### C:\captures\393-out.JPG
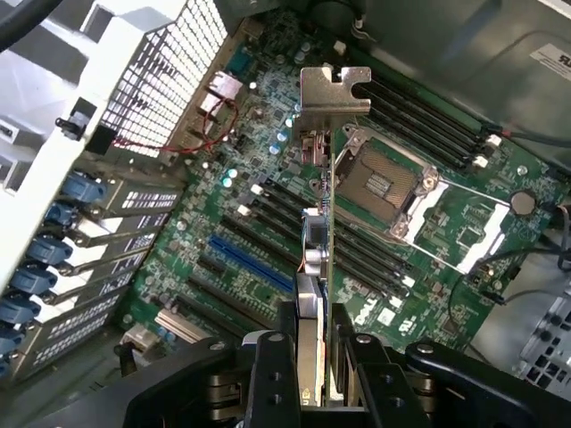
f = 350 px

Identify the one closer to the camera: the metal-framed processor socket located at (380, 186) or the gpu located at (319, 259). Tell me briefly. the gpu
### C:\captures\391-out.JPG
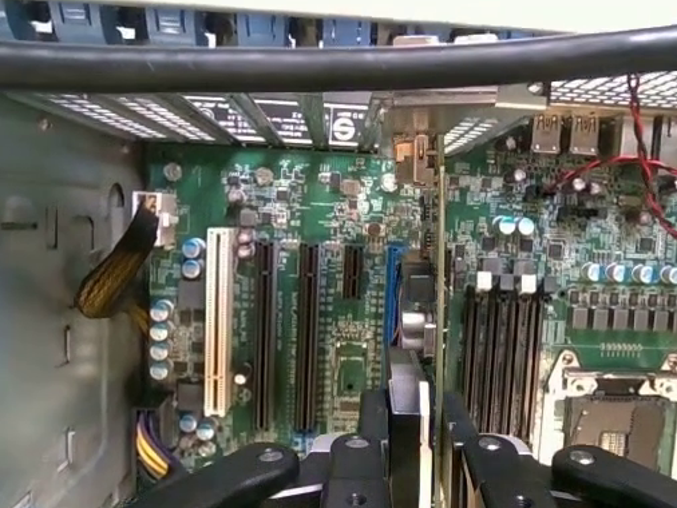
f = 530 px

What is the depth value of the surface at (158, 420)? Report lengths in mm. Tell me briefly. Maybe 233 mm.
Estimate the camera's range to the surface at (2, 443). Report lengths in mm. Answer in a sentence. Its depth is about 160 mm.
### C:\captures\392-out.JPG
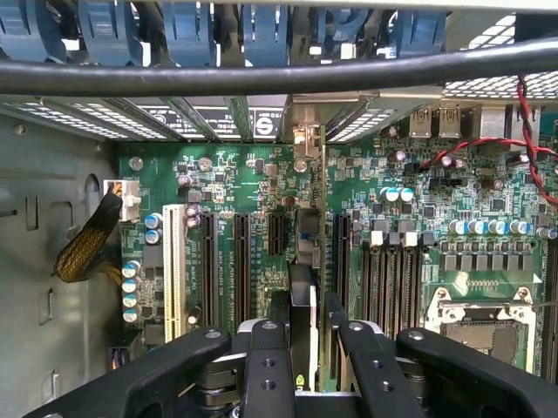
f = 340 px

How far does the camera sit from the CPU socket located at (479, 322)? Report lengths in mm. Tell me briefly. Somewhere near 222 mm.
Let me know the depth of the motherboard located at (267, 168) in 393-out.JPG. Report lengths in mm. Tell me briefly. Around 307 mm.
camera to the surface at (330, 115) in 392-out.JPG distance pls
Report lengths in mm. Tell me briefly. Estimated at 130 mm.
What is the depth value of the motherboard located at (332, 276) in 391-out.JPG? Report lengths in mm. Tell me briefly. About 251 mm.
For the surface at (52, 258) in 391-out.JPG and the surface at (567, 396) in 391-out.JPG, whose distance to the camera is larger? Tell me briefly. Probably the surface at (567, 396) in 391-out.JPG.
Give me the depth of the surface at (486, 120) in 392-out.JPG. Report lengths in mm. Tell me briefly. About 188 mm.
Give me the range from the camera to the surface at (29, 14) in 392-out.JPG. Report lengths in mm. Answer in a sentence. The camera is 82 mm from the surface at (29, 14) in 392-out.JPG.
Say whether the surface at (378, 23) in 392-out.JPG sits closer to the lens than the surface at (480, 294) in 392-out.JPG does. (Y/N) Y
